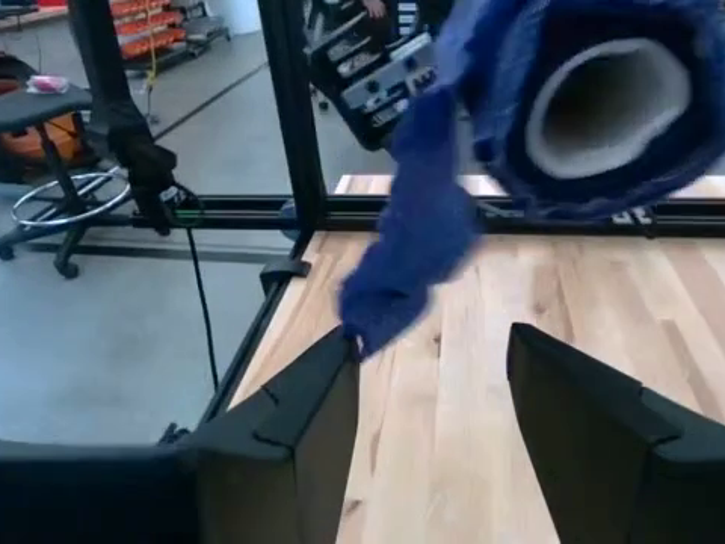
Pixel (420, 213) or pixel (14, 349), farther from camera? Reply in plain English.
Pixel (14, 349), I'd say.
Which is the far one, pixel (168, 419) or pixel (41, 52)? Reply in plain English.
Looks like pixel (41, 52).
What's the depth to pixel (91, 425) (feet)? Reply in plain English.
Around 4.3 ft.
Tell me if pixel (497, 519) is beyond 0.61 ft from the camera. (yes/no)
Yes
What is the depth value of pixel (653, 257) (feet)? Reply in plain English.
Looks like 1.9 ft.
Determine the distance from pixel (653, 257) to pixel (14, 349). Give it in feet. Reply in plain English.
Around 5.9 ft.
